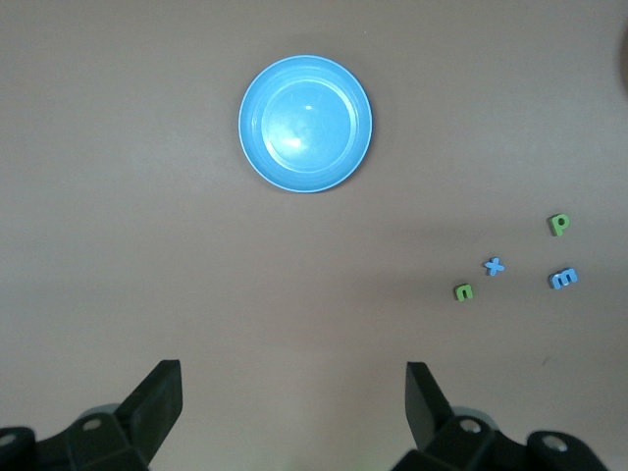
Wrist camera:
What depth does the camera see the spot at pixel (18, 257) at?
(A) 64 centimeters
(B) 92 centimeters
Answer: (A)
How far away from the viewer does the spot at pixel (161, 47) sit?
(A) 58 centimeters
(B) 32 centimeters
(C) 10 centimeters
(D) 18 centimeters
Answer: (A)
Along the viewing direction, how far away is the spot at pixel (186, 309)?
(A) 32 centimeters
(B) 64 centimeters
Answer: (B)
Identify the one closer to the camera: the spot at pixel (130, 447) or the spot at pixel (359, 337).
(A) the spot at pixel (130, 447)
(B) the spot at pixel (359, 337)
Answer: (A)
